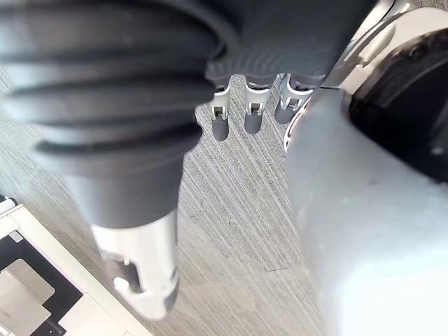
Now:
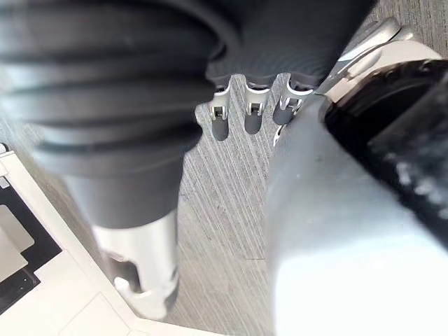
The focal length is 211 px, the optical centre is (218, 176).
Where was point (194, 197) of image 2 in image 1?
[203, 217]
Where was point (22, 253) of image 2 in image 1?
[43, 304]
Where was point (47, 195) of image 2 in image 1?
[60, 241]
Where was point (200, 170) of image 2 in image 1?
[204, 189]
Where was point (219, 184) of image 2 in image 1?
[226, 200]
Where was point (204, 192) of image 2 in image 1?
[213, 211]
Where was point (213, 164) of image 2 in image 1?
[215, 181]
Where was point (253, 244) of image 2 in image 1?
[272, 254]
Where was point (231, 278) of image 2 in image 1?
[257, 294]
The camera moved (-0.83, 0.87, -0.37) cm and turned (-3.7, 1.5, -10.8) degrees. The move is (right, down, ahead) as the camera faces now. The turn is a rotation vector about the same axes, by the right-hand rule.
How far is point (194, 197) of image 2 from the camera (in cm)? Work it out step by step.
Match in image 1: (203, 217)
Lens distortion: small
With the camera's turn undone = (203, 217) rotated by (3.7, -1.5, 10.8) degrees = (192, 199)
Shift in x = 192 - 194 = -2 px, too small to triangulate
Depth by eye ≈ 81.5 cm
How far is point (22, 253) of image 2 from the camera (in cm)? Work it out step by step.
Match in image 1: (43, 304)
Lens distortion: small
With the camera's turn undone = (43, 304) rotated by (3.7, -1.5, 10.8) degrees = (20, 254)
Shift in x = 20 - 22 = -2 px, too small to triangulate
Depth by eye ≈ 103.1 cm
